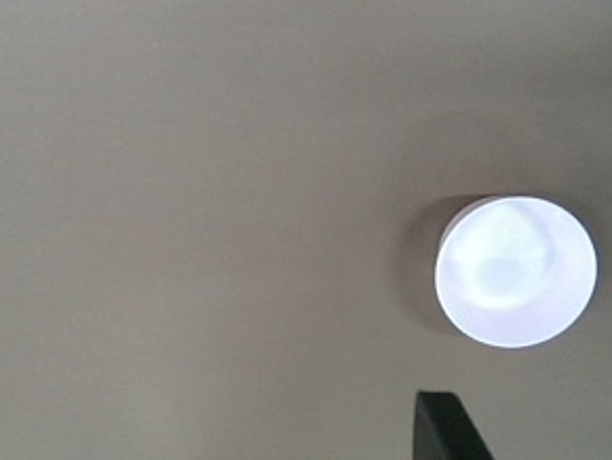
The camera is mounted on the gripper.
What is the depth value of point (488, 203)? 635 millimetres
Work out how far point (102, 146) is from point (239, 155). 108 millimetres
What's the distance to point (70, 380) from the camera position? 688 millimetres
